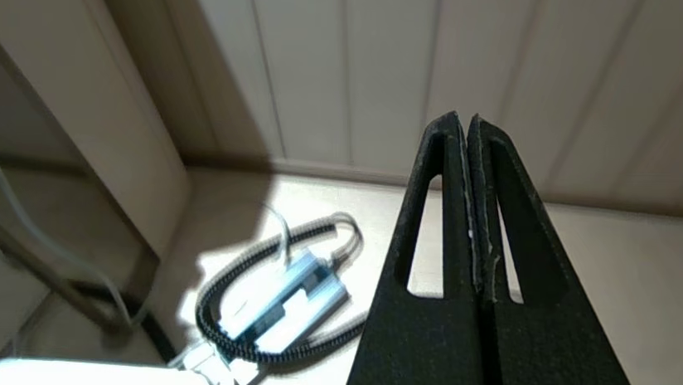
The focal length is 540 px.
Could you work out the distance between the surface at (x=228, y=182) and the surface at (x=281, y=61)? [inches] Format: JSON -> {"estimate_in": 10.4}
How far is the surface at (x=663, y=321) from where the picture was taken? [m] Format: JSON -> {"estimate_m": 0.636}
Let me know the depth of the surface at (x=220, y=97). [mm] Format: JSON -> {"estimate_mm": 715}
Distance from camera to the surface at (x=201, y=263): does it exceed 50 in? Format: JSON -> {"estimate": false}
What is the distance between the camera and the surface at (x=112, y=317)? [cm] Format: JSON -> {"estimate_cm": 72.5}
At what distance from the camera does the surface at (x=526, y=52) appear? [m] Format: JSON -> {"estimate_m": 0.518}
